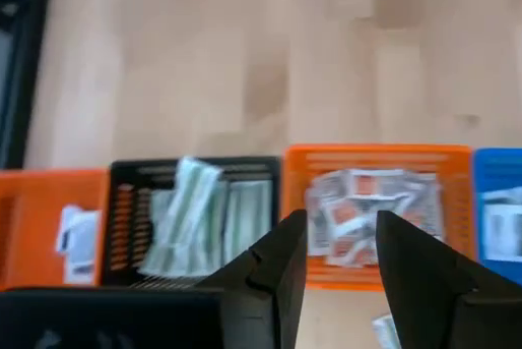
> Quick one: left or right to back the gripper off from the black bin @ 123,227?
right
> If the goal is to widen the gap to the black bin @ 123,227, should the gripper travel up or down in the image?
up
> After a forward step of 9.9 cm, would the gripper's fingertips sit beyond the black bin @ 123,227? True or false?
false
